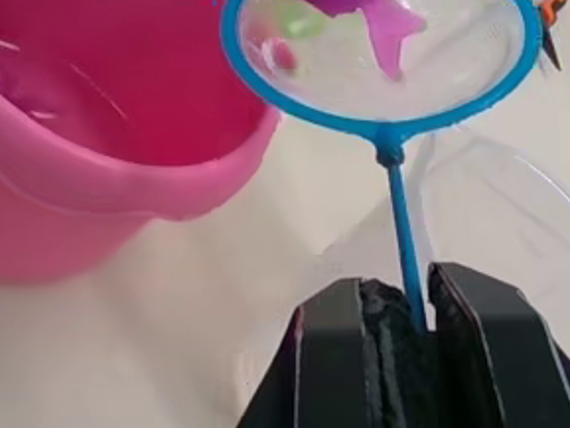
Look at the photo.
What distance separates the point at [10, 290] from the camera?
0.260 metres

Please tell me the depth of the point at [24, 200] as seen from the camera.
0.208 metres

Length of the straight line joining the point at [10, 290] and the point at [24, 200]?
0.063 metres

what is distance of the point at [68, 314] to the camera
0.267 metres

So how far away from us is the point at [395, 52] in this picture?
0.185 metres

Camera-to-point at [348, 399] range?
0.066 metres

